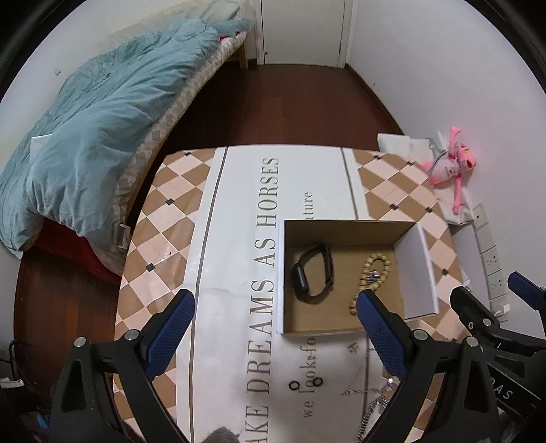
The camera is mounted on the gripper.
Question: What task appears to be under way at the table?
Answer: Small items, such as bracelet-like rings, appear to be being placed into or taken out of a box.

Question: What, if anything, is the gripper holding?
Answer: The gripper does not appear to be holding anything.

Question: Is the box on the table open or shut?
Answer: Open at the top

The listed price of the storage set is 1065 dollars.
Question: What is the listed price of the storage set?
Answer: The listed price of the storage set is 1065 dollars.

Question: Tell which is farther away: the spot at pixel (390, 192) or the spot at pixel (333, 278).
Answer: The spot at pixel (390, 192).

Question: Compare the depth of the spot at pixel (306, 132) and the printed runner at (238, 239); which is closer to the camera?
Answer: The printed runner at (238, 239).

